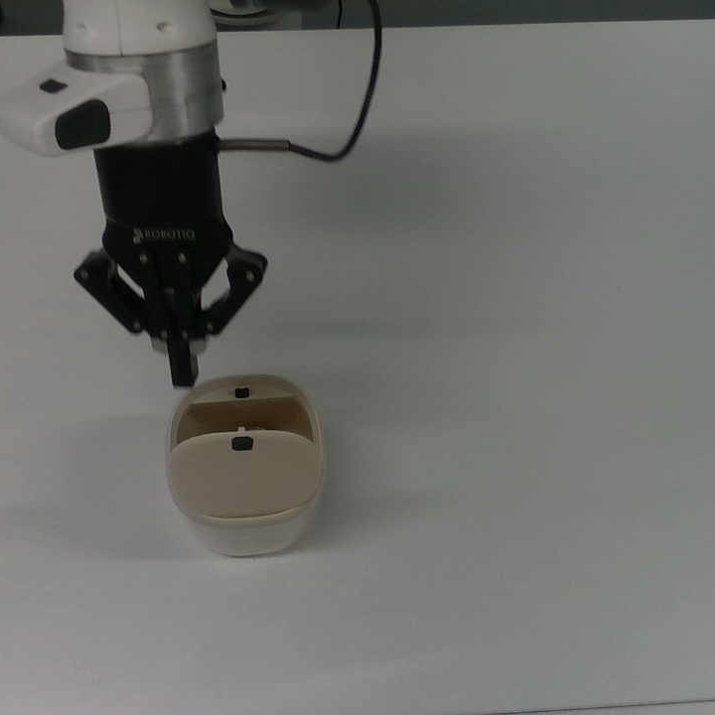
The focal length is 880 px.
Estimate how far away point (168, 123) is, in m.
0.498
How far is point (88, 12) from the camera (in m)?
0.473
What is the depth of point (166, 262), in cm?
57.2
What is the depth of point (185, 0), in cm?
48.0
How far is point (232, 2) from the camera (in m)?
0.562
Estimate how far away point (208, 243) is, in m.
0.563
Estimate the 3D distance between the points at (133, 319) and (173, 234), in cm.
6.9
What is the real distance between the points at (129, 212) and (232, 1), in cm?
15.4
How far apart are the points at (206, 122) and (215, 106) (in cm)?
1.3
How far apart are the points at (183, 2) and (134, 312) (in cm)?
20.5
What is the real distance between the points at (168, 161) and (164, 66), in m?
0.055
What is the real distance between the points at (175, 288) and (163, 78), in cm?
14.0
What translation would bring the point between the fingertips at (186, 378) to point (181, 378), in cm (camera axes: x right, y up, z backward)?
-0.2, 0.0, 1.0
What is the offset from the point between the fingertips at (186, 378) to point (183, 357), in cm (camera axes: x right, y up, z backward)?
0.1, 1.5, 2.1
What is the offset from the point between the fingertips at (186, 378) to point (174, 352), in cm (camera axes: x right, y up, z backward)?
-0.5, 1.9, 2.3
